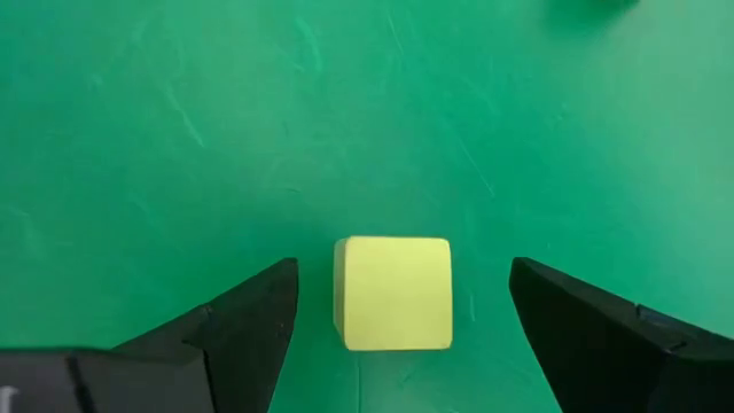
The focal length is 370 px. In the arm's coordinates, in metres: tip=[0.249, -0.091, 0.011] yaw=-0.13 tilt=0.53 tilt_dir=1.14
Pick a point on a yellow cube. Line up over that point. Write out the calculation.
Yellow cube: at (395, 291)
Where the gripper would land: (405, 271)
Offset right in the picture ≈ -0.005 m
Offset up in the picture ≈ -0.005 m
Picture right, in the arm's axes = (cos(yaw), sin(yaw)) = (cos(-0.13), sin(-0.13)) = (0.992, -0.130)
Picture up, in the arm's axes = (-sin(yaw), cos(yaw)) = (0.130, 0.992)
Move = offset right * picture right + offset up * picture up = -0.005 * (0.992, -0.130) + (-0.005) * (0.130, 0.992) = (-0.006, -0.004) m
Target = tip + move = (0.249, -0.091) + (-0.006, -0.004) = (0.243, -0.095) m
Distance to move = sqrt((-0.006)^2 + (-0.004)^2) = 0.007 m
Lined up before the move (within 0.02 m)? 0.007 < 0.02, so yes
